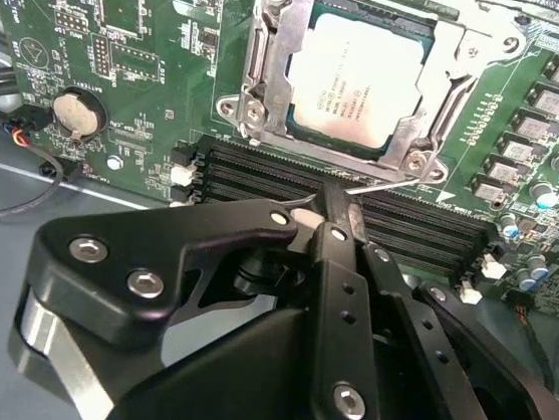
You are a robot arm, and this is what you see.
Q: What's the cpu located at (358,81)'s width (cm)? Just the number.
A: 4.9
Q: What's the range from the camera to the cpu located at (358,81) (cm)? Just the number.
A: 14.7
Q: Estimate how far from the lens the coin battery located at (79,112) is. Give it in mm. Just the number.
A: 177
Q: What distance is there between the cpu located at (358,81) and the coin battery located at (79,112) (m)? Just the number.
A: 0.125
